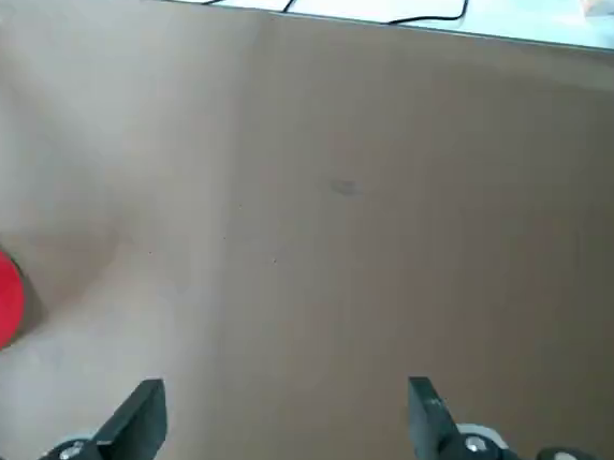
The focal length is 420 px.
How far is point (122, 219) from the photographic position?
641 mm

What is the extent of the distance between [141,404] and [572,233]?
0.713 metres

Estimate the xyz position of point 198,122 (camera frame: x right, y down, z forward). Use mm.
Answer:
(-168, -166, 646)

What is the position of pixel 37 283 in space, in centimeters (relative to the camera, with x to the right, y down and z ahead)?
(-41.4, 8.2, 63.7)

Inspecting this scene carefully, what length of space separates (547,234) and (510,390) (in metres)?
0.256

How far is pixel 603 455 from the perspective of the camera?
64.6cm

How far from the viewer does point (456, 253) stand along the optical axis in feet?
2.130

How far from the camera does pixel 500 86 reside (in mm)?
656

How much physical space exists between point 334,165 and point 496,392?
17.37 inches

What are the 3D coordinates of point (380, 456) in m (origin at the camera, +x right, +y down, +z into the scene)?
(0.115, 0.355, 0.640)

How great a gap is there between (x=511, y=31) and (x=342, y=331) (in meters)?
0.550

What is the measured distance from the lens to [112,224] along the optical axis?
64.1 centimetres

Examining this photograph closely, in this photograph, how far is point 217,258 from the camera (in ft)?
2.108

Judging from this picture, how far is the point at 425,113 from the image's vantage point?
653 mm

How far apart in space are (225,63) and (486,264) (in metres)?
0.515

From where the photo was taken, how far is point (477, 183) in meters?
0.652

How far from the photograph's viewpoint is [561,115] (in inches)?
25.86

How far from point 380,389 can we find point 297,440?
151 mm
